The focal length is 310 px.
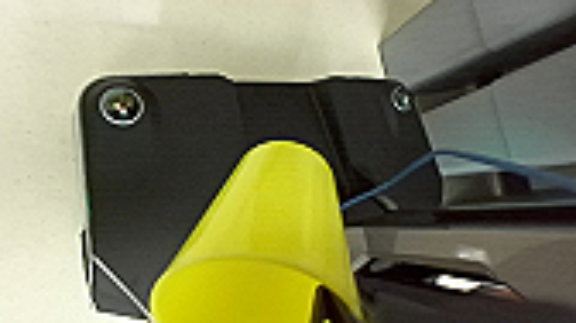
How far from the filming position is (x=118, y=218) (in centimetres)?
40.1

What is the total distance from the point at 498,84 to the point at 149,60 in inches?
32.53

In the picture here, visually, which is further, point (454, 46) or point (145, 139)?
point (454, 46)

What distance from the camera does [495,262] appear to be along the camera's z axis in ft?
0.66

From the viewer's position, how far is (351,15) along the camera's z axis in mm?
1007

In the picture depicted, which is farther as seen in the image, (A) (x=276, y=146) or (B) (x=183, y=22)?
(B) (x=183, y=22)

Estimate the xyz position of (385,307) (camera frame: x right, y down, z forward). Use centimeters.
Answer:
(8.9, 13.2, 28.2)

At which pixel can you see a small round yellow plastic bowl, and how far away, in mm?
(265,242), 113 mm

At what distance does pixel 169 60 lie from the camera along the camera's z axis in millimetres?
701

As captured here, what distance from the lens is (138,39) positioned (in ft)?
2.50

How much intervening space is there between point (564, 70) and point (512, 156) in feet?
0.69

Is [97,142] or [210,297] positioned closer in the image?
[210,297]

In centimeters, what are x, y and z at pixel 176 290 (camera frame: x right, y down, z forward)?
(-4.3, 5.0, 12.1)

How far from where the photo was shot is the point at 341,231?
0.14m

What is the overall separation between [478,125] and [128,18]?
0.95m

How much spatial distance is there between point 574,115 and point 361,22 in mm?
592

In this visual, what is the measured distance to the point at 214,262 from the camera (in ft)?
0.36

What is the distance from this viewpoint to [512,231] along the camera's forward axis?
0.19 meters
